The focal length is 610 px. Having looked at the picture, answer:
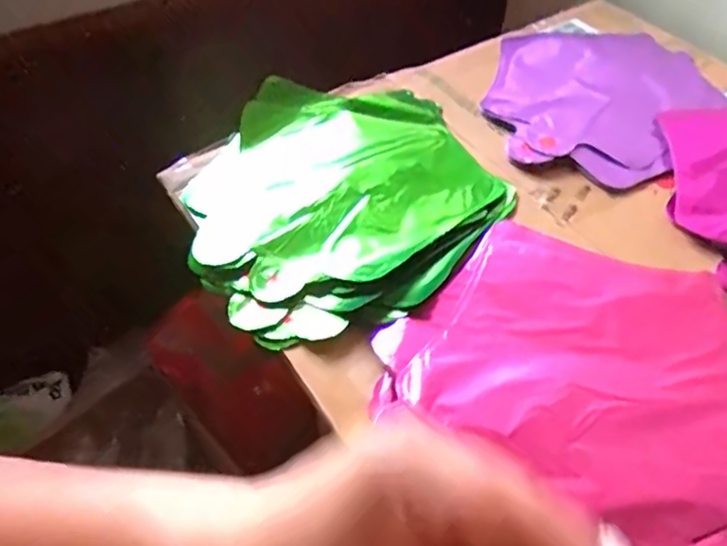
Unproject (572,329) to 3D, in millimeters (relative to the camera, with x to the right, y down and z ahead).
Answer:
(147, 40, 427)

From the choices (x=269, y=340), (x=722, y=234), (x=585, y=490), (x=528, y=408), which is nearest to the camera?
(x=585, y=490)

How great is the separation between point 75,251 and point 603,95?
1.713 feet

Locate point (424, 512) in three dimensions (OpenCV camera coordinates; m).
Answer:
(0.017, 0.067, 0.170)

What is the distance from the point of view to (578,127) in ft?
1.896

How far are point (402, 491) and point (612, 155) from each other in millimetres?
469

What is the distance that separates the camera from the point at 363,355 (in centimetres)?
42.0

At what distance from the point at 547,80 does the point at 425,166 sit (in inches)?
8.04

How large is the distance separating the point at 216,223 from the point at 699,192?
41.2cm

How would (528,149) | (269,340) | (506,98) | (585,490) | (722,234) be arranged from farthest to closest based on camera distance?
(506,98) > (528,149) > (722,234) > (269,340) > (585,490)

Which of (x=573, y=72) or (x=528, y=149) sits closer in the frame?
(x=528, y=149)

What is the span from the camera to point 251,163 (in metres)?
0.537

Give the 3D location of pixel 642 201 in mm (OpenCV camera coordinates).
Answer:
(238, -61, 519)

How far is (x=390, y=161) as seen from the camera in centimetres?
54.5

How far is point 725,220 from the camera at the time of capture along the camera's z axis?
0.499 meters

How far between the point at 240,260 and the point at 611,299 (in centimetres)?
27.9

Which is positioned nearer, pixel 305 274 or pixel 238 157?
pixel 305 274

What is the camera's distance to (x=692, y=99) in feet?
2.023

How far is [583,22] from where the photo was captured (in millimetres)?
733

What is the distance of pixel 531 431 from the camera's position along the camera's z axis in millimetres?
372

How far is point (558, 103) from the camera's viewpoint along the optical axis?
612 millimetres

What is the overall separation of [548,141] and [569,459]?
1.019 ft

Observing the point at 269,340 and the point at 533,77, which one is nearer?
the point at 269,340
